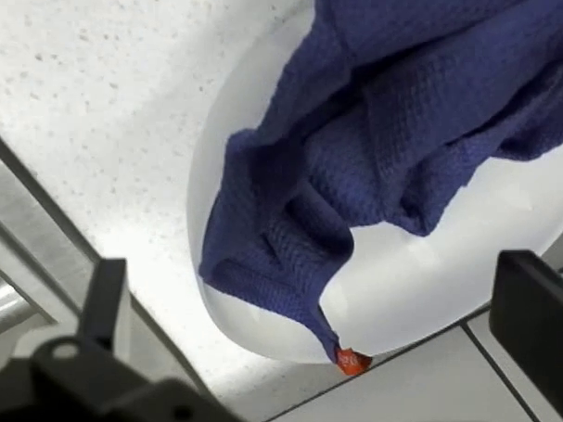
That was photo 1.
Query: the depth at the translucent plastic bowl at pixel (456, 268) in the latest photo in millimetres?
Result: 413 millimeters
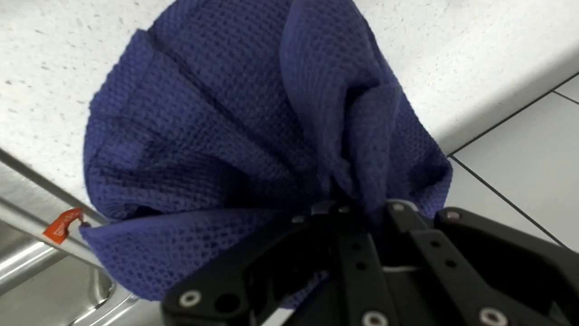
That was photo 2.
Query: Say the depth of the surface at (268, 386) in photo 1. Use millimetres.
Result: 517 millimeters
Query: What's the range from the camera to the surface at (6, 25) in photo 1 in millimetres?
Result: 268 millimeters
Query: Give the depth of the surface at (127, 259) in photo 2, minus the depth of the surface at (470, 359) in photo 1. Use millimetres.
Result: -398 millimeters
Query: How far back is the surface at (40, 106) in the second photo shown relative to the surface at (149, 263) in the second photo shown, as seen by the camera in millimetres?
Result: 75 millimeters
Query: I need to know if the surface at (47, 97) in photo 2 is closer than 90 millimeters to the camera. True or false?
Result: false
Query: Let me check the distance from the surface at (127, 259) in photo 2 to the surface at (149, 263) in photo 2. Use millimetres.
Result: 10 millimeters
